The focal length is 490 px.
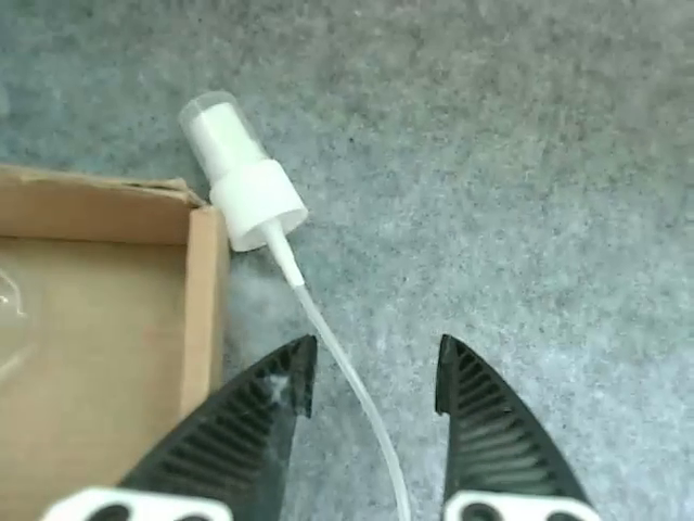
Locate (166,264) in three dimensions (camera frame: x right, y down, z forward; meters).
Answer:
(-0.058, 0.001, 0.148)

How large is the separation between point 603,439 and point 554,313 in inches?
1.68

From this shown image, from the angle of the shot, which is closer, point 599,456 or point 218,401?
point 218,401

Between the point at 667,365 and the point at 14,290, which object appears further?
the point at 667,365

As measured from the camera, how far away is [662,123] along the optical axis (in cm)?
18.1

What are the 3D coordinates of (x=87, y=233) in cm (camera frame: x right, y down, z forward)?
(-7.7, -0.8, 13.8)

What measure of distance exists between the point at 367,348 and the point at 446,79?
0.317 feet

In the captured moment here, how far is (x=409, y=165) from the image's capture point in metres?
0.164

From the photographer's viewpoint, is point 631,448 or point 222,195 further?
point 631,448

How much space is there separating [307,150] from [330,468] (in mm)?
98

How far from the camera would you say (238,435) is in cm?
9.0

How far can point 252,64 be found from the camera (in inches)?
6.33

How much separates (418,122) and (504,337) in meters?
0.078

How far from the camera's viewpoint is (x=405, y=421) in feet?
0.489

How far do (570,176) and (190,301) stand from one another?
0.444ft

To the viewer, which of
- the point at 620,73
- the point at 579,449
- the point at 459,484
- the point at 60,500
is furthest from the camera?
the point at 620,73

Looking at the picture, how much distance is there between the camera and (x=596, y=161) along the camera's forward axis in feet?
0.574

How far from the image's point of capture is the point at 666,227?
6.88 inches

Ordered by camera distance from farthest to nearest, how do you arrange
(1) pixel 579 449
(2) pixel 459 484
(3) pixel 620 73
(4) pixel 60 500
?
(3) pixel 620 73 → (1) pixel 579 449 → (4) pixel 60 500 → (2) pixel 459 484

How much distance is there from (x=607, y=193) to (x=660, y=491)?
0.328ft

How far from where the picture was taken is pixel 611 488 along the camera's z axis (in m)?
0.156

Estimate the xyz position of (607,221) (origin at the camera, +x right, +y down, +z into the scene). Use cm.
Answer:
(8.7, -1.4, 17.2)

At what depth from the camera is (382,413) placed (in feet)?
0.487
